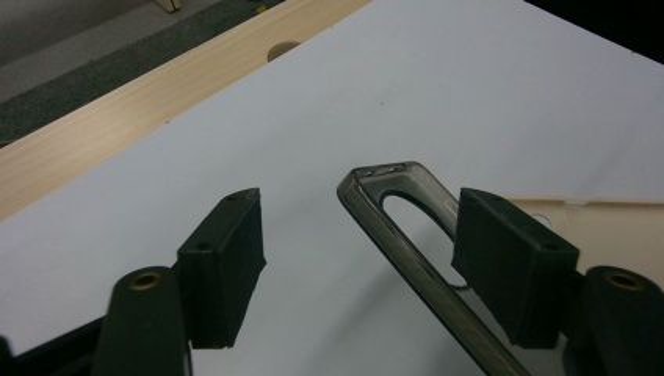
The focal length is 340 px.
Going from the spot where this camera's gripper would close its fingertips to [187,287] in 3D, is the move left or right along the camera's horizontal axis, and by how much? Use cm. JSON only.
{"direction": "left", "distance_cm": 3.9}

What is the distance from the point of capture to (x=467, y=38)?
36.0 centimetres

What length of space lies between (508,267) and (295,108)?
10.24 inches

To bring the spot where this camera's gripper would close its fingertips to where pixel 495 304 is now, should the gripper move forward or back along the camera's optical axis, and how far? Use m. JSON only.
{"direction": "back", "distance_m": 0.031}

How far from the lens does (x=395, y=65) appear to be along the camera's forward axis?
0.340 meters

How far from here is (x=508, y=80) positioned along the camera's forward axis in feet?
1.077

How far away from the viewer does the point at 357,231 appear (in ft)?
0.819

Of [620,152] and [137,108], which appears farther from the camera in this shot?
[137,108]

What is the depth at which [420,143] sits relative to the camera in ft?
0.954

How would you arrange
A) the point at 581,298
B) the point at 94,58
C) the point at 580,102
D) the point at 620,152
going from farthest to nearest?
the point at 94,58
the point at 580,102
the point at 620,152
the point at 581,298

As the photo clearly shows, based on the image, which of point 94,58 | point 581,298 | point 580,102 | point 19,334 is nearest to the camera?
point 581,298

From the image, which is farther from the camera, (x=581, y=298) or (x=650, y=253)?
(x=650, y=253)

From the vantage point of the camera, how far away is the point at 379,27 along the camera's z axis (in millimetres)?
370

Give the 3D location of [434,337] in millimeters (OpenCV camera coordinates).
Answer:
(65, 94, 213)

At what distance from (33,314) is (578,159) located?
41.6cm

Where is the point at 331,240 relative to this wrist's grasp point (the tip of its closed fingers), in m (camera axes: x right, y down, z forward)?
(-0.010, 0.030, 0.132)

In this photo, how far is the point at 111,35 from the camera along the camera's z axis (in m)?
1.411

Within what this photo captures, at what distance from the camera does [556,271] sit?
0.068m

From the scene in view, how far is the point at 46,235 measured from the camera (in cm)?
24.3

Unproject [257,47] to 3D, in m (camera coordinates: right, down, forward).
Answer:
(-0.084, -0.159, 0.384)

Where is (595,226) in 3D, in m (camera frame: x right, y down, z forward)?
(0.197, 0.028, 0.252)

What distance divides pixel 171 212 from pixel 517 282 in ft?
0.795

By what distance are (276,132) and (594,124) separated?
28.3cm

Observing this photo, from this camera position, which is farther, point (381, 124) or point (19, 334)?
point (381, 124)

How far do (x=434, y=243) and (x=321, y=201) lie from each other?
89 mm

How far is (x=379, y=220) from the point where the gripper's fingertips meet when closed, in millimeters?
9

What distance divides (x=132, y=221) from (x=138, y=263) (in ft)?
0.115
